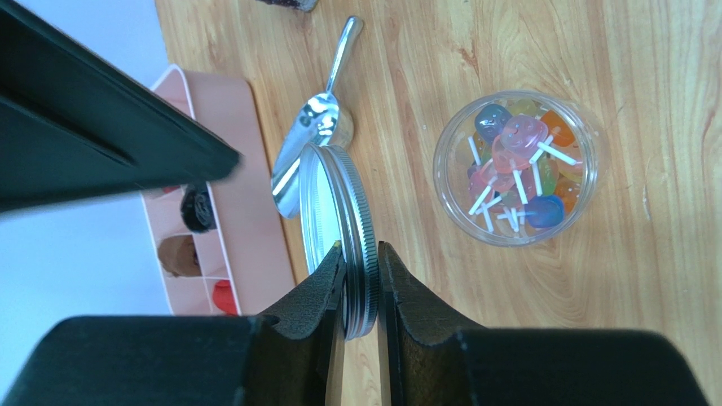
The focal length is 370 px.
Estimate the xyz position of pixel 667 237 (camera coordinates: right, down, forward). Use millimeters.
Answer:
(165, 17, 198)

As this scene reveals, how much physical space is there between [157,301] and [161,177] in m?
0.506

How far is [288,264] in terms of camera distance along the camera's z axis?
0.447 meters

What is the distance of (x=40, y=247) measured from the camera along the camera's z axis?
45.8 centimetres

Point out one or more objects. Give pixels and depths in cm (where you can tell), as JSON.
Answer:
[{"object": "open clear jar", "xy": [442, 170]}, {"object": "candies", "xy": [517, 144], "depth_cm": 19.1}, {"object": "round silver screw lid", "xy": [339, 195], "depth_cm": 12.4}]

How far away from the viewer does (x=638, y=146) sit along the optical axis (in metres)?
0.200

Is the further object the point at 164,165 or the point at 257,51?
the point at 257,51

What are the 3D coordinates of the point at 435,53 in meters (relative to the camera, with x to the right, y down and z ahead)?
(0.052, -0.114, 0.272)

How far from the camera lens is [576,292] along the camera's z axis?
236 mm

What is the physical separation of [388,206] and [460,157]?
3.61 inches

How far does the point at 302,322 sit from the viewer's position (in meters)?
0.071

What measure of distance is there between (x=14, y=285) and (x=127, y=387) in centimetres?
58.0

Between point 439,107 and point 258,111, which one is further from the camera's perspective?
point 258,111

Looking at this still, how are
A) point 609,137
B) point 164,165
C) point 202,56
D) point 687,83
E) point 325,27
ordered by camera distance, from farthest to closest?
point 202,56, point 325,27, point 609,137, point 687,83, point 164,165

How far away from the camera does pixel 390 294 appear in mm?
91

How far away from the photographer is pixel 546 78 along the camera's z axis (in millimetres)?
224

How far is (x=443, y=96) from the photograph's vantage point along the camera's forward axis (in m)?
0.274

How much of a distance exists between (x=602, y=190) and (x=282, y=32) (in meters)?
0.334
